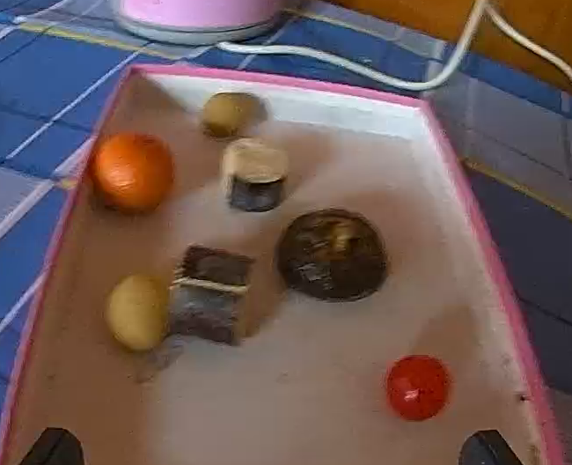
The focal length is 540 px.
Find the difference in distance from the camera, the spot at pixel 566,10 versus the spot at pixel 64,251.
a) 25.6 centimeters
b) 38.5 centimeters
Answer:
a) 25.6 centimeters
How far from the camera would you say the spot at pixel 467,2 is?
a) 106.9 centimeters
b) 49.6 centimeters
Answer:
b) 49.6 centimeters
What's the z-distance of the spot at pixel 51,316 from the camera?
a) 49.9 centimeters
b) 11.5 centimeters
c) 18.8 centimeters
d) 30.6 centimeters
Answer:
c) 18.8 centimeters
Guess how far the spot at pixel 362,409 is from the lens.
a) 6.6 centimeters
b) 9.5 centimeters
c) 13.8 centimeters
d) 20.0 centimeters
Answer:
d) 20.0 centimeters
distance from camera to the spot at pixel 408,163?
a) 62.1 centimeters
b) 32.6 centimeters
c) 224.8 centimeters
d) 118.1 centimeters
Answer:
b) 32.6 centimeters
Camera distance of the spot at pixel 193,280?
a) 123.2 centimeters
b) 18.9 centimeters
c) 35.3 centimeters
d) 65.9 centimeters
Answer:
b) 18.9 centimeters
